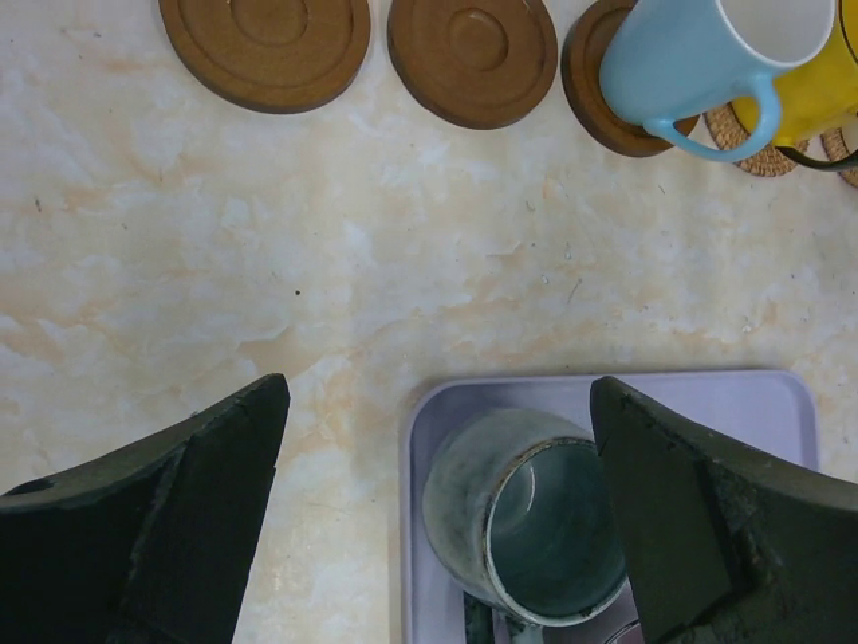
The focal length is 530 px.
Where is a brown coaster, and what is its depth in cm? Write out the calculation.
Location: (282, 57)
Edges: (180, 56), (363, 56)
Span in the image = 363 - 180 = 183 px
True span ≈ 9.5 cm
Distance = focal length * true span / span in the image = 530 * 9.5 / 183 = 27.5 cm
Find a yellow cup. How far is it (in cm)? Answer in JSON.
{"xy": [818, 93], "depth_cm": 32.3}
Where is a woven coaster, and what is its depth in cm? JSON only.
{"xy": [728, 133], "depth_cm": 37.9}
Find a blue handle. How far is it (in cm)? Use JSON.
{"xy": [760, 87], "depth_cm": 25.8}
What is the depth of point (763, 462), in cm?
8.6
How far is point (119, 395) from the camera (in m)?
0.25
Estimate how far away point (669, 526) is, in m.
0.10
